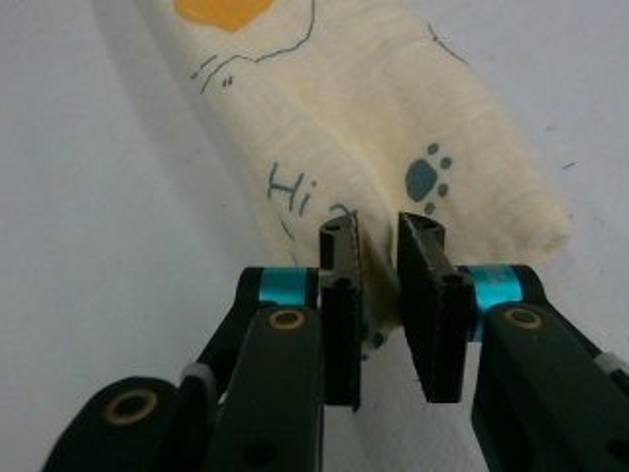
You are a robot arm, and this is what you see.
Who's farther from the camera here, point (502, 435) or point (618, 221)?
=> Point (618, 221)
What's the range from the camera to point (335, 441)?
=> 10.7 cm
Report the depth value at point (101, 117).
=> 15.9 cm
Identify the one closer to the camera: point (571, 294) or point (301, 111).
=> Point (571, 294)
how far away is point (101, 117) from point (335, 441)
=> 13.7 cm
does the camera sit more than 30 cm from point (166, 235)
=> Nope
How far from point (301, 111) is point (502, 435)?
=> 11.0 cm
